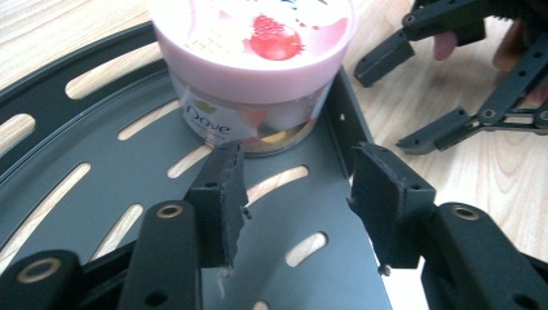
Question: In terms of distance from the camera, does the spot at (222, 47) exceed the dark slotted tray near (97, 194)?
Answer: no

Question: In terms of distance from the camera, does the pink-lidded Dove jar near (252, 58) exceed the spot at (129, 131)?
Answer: no

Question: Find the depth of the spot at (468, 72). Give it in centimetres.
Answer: 23.3 cm

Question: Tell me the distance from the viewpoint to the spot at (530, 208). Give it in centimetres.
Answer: 17.5 cm

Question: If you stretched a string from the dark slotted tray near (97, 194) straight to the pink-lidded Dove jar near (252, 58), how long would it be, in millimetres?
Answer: 111 mm

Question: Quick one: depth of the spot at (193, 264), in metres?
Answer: 0.055 m

